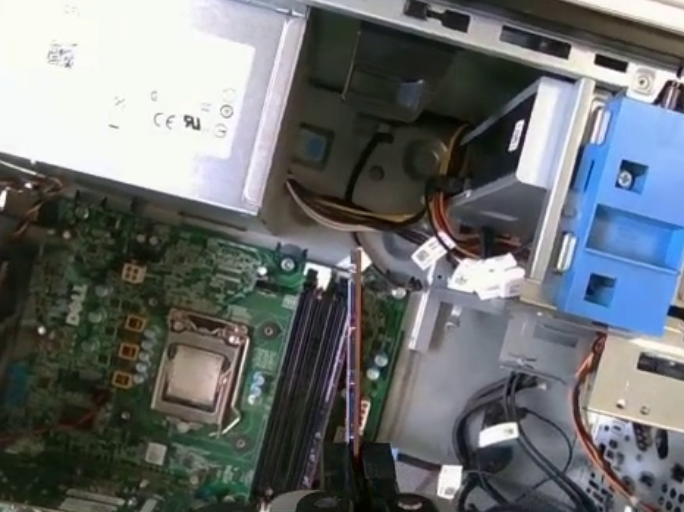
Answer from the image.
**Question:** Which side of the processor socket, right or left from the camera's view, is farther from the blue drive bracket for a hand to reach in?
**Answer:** left

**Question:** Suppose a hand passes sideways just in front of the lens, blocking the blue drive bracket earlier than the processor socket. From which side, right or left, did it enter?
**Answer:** right

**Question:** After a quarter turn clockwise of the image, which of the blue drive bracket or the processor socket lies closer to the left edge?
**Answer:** the processor socket

